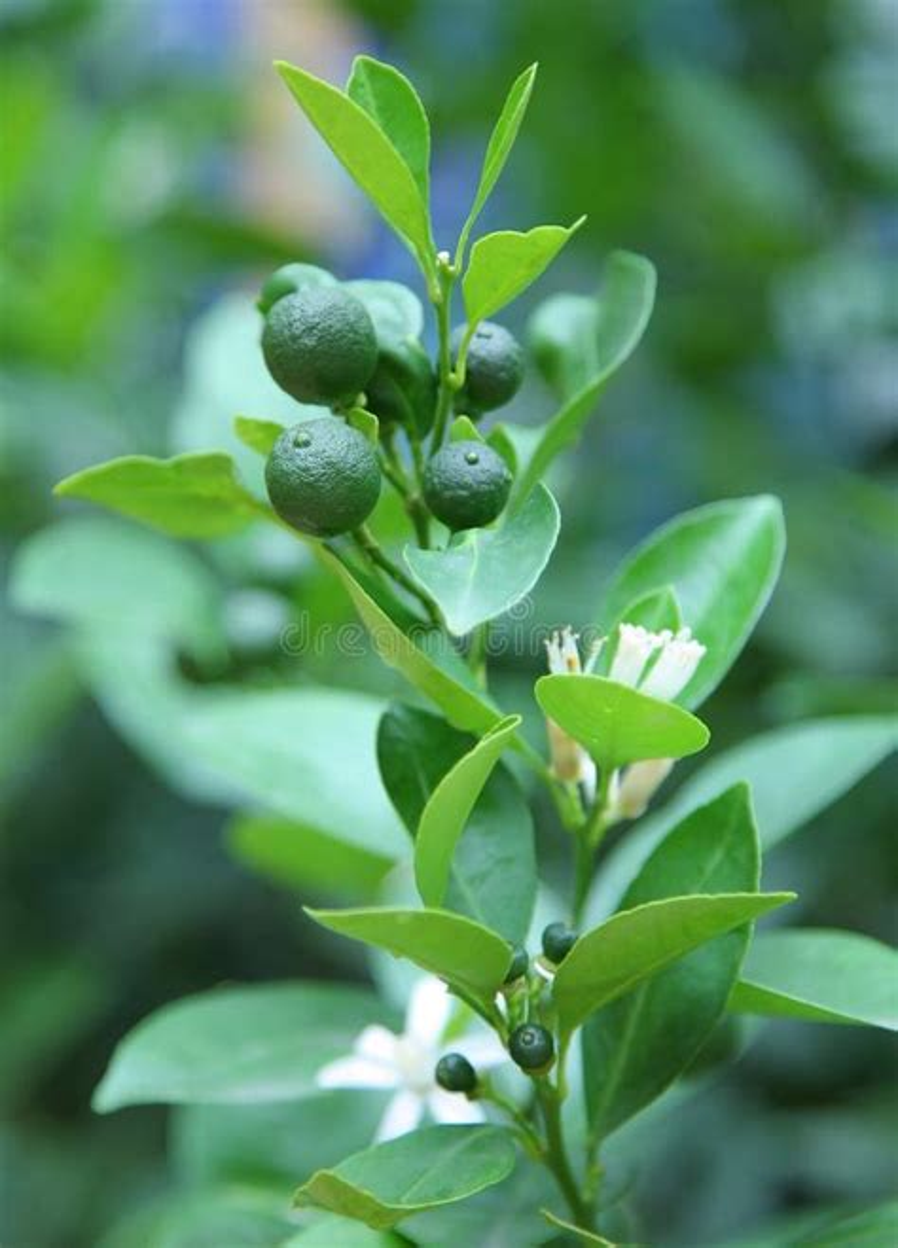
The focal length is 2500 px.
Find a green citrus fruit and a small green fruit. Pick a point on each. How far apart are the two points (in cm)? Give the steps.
Green citrus fruit: pixel (323, 478), depth ≈ 34.9 cm
Small green fruit: pixel (321, 345), depth ≈ 35.6 cm
Offset in the image plane ≈ 1.9 cm
Depth offset = 35.6 - 34.9 = 0.7 cm
Total distance = √(offset in the image plane² + depth offset²) = √(1.9² + 0.7²) = 2.0 cm
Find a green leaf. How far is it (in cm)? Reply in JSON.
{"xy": [681, 989], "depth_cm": 37.8}
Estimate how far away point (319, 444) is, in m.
0.350
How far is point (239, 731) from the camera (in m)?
0.478
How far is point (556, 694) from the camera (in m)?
0.347
